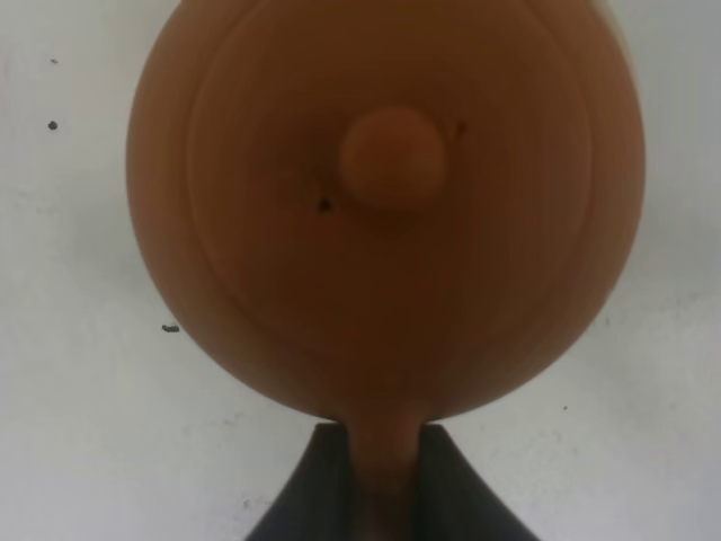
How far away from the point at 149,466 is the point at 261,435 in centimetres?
3.5

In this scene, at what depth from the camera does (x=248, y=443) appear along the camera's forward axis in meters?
0.19

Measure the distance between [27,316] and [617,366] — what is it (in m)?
0.16

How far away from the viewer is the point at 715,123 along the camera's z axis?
0.520 ft

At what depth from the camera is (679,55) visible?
6.16 inches

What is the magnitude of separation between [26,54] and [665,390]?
0.594ft

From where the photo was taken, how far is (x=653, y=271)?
0.549 feet

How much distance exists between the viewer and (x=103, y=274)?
18.7cm

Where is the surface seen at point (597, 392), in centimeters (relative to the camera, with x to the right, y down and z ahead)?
(6.1, 3.2, 17.6)

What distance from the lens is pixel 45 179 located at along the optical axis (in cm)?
18.2

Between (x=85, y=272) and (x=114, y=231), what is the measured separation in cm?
1.5

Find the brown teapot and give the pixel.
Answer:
[383, 209]

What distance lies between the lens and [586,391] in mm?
176

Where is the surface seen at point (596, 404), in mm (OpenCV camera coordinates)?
(61, 35, 177)

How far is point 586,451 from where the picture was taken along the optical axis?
0.18 meters
